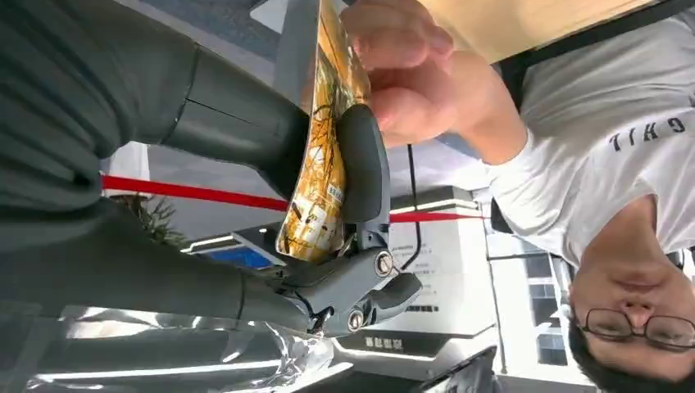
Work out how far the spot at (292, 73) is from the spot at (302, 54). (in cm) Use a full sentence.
The distance of the spot at (292, 73) from the spot at (302, 54) is about 7.5 cm.
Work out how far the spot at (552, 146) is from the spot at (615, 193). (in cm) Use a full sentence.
The distance of the spot at (552, 146) from the spot at (615, 193) is about 14.1 cm.
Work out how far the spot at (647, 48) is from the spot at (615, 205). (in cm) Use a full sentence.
The distance of the spot at (647, 48) from the spot at (615, 205) is about 28.8 cm.
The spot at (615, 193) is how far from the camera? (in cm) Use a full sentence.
In camera coordinates, the spot at (615, 193) has a depth of 64.0 cm.
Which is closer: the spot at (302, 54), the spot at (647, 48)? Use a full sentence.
Measured from the camera, the closer of the spot at (302, 54) and the spot at (647, 48) is the spot at (647, 48).
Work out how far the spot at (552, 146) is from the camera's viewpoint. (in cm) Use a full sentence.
The z-distance from the camera to the spot at (552, 146) is 65.2 cm.
